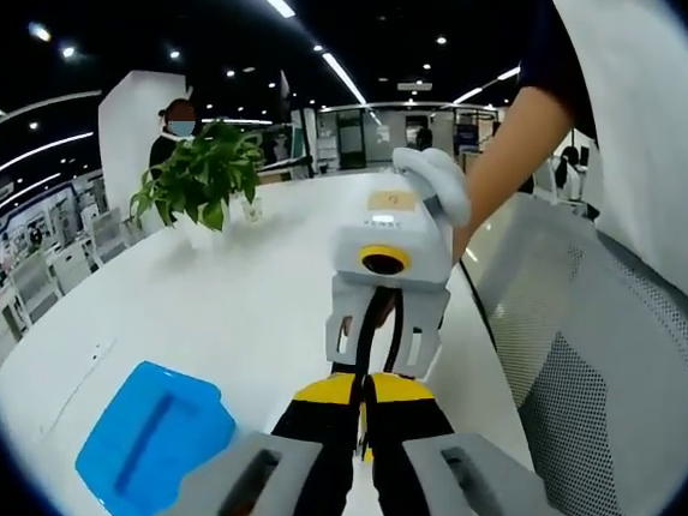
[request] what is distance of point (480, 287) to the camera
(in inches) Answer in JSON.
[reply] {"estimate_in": 13.1}
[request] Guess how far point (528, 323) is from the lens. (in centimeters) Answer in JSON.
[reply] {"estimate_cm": 24.1}
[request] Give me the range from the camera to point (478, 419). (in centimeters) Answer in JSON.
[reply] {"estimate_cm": 16.4}
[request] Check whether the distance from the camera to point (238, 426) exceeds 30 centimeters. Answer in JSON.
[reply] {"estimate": false}
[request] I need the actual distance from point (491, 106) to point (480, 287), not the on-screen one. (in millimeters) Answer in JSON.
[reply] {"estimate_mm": 6728}
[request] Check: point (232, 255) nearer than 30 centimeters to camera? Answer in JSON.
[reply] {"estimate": false}
